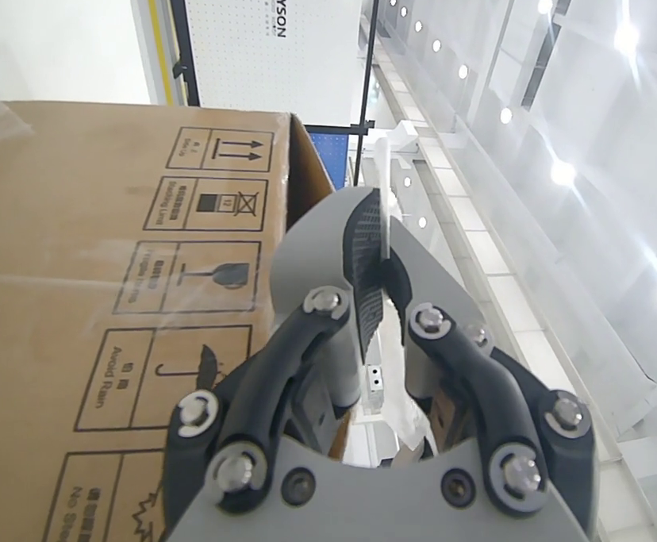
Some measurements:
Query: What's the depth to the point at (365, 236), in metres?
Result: 0.11m
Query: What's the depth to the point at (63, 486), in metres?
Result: 0.11m
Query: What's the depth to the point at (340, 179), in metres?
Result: 2.69m
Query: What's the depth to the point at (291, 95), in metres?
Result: 2.25m
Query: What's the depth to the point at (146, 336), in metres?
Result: 0.14m
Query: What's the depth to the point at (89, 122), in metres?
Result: 0.20m
